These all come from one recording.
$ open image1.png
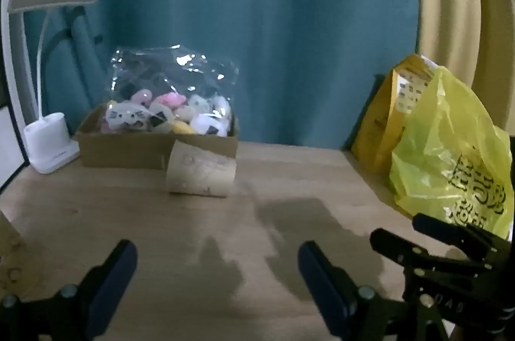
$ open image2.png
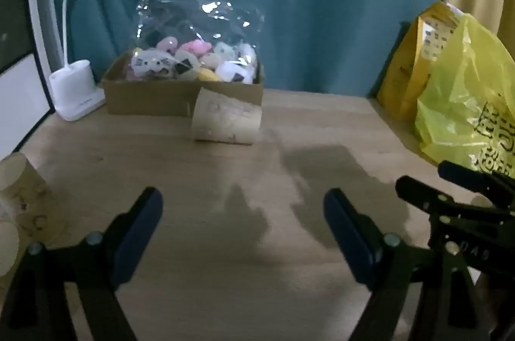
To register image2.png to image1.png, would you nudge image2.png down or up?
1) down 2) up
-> 1
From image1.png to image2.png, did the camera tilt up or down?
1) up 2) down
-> 2
